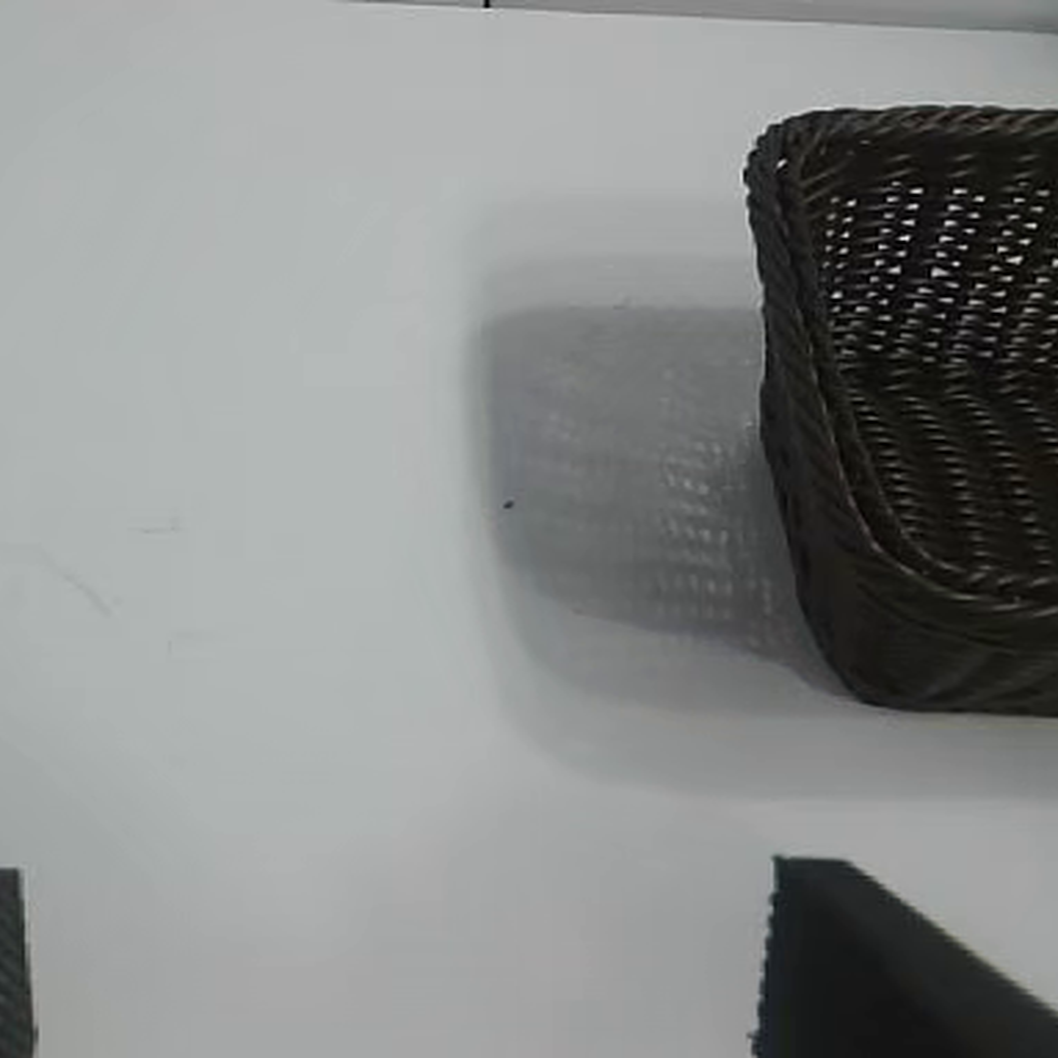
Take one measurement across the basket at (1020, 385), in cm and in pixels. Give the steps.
Real size ≈ 18.6 cm
Edge pixels: (1011, 111), (1011, 711)
Size in pixels = 711 - 111 = 600 px
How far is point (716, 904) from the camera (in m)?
0.388
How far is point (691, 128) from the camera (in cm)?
61.6
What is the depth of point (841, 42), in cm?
66.4
